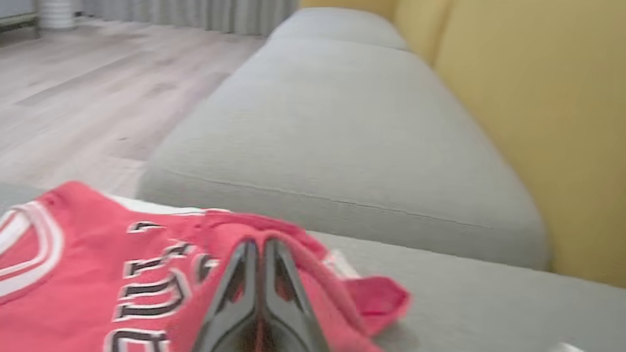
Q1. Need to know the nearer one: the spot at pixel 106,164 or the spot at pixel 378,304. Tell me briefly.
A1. Looks like the spot at pixel 378,304.

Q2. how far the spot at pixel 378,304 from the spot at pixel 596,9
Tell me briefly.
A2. Approximately 0.599 m.

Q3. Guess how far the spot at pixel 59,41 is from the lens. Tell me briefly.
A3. 2.496 m from the camera.

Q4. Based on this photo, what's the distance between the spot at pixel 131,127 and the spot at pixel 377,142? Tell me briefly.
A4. ~1.129 m

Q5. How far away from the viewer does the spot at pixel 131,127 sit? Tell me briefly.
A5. The depth is 1.413 m.

